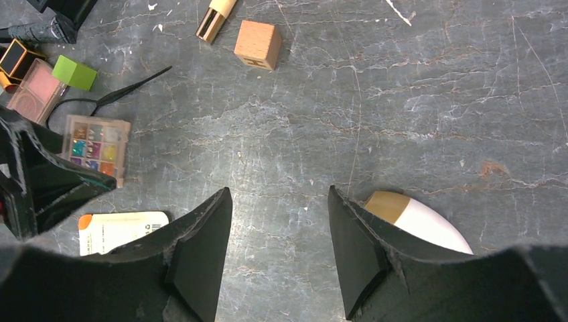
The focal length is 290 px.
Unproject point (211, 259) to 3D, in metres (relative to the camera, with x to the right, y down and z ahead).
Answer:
(-0.026, 0.036, 0.106)

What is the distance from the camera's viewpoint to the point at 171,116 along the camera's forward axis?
29.2cm

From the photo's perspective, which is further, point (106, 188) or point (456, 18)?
point (106, 188)

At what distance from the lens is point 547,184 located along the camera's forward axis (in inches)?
8.61

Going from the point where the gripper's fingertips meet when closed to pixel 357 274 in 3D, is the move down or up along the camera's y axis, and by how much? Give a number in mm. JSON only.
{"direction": "down", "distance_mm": 19}

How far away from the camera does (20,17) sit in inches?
13.38

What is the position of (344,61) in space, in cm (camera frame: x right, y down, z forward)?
(5.5, -8.9, 25.5)

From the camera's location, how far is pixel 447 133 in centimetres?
23.5

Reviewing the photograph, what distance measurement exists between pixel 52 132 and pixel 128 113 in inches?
3.11

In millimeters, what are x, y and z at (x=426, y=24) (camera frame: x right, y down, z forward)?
(120, -115, 240)

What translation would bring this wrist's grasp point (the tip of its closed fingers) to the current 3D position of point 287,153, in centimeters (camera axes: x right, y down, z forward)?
(0.6, -2.5, 11.5)

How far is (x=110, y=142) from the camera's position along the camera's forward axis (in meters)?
0.31

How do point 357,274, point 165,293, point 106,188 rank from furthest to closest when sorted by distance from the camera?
point 106,188
point 357,274
point 165,293

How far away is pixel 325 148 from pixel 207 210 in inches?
6.49

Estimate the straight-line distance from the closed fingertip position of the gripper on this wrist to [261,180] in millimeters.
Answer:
121

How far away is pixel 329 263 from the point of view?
0.831 ft

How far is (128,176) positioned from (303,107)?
0.20 meters

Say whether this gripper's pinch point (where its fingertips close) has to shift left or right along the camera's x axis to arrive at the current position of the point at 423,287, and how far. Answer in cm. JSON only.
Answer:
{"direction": "right", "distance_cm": 2.7}

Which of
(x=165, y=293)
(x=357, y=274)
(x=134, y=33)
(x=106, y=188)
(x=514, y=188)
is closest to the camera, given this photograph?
(x=165, y=293)

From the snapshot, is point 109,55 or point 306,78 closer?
point 306,78

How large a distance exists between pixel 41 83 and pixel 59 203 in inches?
6.65

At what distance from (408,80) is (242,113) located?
149mm

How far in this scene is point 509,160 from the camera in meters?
0.23

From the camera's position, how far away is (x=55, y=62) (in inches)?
12.86

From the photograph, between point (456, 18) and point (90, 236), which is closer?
point (456, 18)

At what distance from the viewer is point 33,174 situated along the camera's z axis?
20.9cm

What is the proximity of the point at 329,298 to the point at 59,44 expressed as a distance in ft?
1.30
